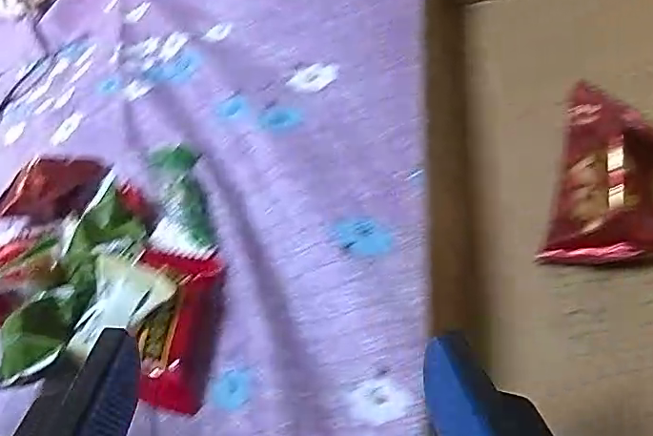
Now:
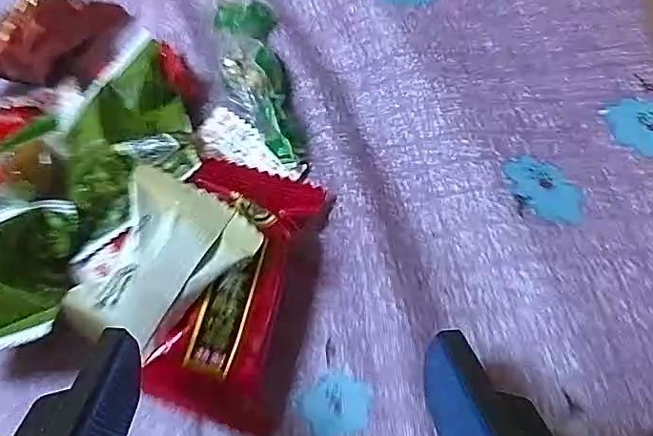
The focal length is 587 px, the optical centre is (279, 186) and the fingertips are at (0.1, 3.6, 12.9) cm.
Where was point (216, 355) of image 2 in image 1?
[154, 361]
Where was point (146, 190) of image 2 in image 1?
[108, 266]
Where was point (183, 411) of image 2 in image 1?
[145, 404]
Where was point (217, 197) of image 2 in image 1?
[153, 267]
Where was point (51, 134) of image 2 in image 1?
[55, 246]
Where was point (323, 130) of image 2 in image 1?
[225, 223]
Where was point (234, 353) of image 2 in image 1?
[165, 360]
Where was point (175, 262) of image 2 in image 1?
[124, 307]
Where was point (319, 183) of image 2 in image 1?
[221, 256]
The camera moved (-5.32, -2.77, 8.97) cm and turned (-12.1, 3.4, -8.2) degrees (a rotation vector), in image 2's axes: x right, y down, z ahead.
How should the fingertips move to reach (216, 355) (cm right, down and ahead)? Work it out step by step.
Same point in image 1: (154, 361)
Lens distortion: small
Without the rotation = (154, 361) rotated by (12.1, -3.4, 8.2) degrees = (108, 213)
Shift in y = 213 - 355 = -142 px
Pixels from centre = 213 - 186 = 27 px
Depth = (focal length * move down - pixels from centre * move ahead) / shift = (587 * (-2.77) - 27 * 8.97) / (-142) = (-1625.99 - 242.19) / (-142) = -1868.18 / (-142) = 13.2 cm
Right of the camera = (x - centre x) * depth / focal length = (216 - 279) * 13.2 / 587 = -1.4 cm
Down from the camera = (y - centre y) * depth / focal length = (355 - 186) * 13.2 / 587 = 3.8 cm
Offset = (right, down, depth) - fingertips = (-1.4, 3.8, 13.2) - (0.1, 3.6, 12.9) = (-1.5, 0.2, 0.3) cm
Would closing now pinch that exact spot? yes
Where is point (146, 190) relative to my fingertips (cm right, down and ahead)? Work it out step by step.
Same point in image 1: (108, 266)
Lens distortion: too large to triangulate
Depth by eye ~ 13.7 cm
Right of the camera = (x - centre x) * depth / focal length = (146 - 279) * 13.7 / 587 = -3.1 cm
Down from the camera = (y - centre y) * depth / focal length = (190 - 186) * 13.7 / 587 = 0.1 cm
Offset = (right, down, depth) - fingertips = (-3.1, 0.1, 13.7) - (0.1, 3.6, 12.9) = (-3.2, -3.5, 0.8) cm
Would closing now pinch that exact spot? no
